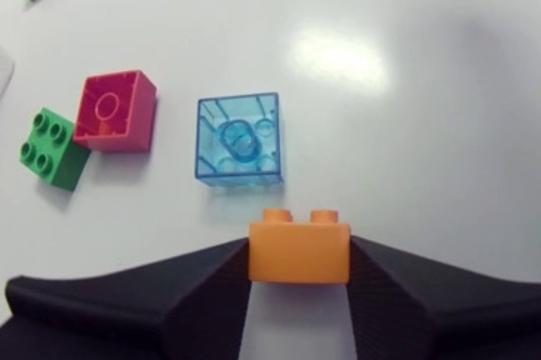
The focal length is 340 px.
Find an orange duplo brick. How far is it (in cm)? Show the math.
Position in the image: (298, 240)
Edge pixels: (298, 222), (298, 283)
Span in pixels = 283 − 222 = 61 px
Physical span ≈ 1.9 cm
Depth = focal length × physical span / span in pixels = 340 × 1.9 / 61 = 10.6 cm
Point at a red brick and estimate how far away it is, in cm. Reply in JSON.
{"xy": [116, 113], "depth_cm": 13.0}
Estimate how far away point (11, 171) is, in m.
0.149
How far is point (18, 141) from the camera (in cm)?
15.4
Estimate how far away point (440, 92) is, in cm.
14.6
